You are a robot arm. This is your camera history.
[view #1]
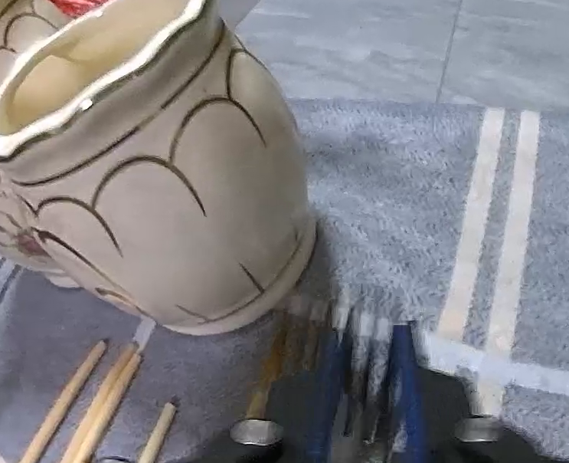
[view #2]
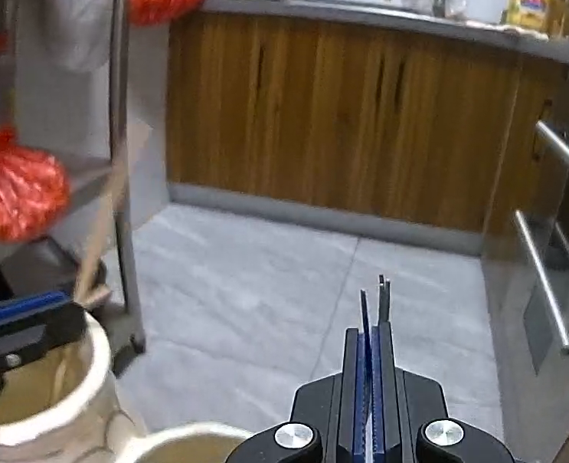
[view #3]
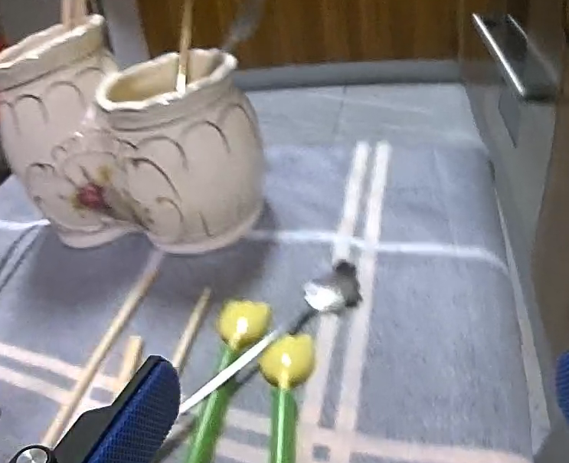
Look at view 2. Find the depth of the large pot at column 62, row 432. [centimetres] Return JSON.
{"result_cm": 14.2}
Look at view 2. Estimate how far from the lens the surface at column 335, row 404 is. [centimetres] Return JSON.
{"result_cm": 9.4}
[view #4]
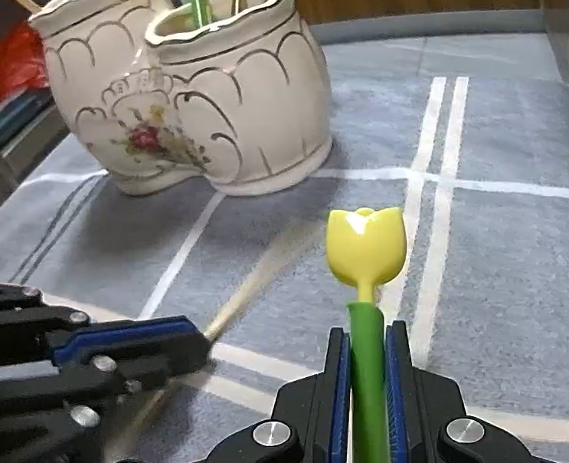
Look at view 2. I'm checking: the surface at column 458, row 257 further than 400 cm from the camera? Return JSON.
{"result": false}
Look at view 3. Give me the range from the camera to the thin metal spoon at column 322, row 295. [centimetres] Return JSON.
{"result_cm": 23.2}
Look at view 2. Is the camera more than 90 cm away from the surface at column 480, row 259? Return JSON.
{"result": true}
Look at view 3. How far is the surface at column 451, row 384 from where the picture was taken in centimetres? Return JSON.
{"result_cm": 17.9}
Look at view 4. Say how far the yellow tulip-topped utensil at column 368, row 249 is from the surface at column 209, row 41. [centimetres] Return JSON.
{"result_cm": 12.4}
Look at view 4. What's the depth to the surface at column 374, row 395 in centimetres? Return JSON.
{"result_cm": 11.4}
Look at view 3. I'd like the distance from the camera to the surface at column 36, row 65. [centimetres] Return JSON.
{"result_cm": 22.3}
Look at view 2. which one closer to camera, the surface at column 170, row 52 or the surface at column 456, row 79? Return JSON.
{"result": "surface at column 456, row 79"}
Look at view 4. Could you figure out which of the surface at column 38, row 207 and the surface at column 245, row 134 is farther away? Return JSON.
{"result": "surface at column 38, row 207"}
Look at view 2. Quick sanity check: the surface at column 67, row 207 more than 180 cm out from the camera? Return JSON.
{"result": false}
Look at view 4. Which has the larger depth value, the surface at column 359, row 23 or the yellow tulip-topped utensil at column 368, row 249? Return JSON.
{"result": "surface at column 359, row 23"}
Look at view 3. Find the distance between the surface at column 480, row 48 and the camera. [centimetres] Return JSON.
{"result_cm": 113.0}
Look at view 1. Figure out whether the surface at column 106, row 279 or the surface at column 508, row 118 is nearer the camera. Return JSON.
{"result": "surface at column 106, row 279"}
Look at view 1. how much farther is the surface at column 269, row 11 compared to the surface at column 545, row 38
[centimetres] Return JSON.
{"result_cm": 56.0}
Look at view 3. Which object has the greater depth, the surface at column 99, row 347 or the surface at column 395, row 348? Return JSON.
{"result": "surface at column 99, row 347"}
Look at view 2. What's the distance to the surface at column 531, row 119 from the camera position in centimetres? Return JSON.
{"result_cm": 107.9}
